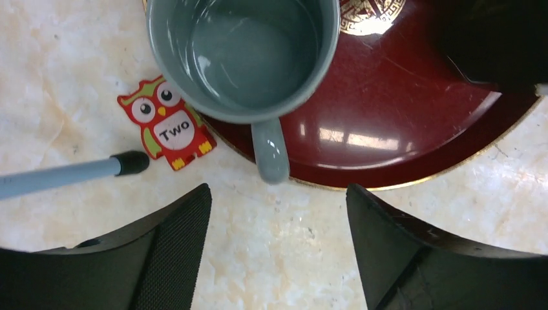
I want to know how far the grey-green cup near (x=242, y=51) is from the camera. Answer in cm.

Around 20.2 centimeters.

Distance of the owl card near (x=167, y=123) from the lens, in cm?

Around 20.8 centimeters.

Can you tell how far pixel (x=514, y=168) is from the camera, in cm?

Around 23.5 centimeters.

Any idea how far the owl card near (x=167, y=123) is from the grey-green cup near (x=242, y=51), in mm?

Around 77 millimeters.

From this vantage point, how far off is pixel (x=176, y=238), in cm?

Around 9.6 centimeters.

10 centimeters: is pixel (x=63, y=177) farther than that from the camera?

Yes.

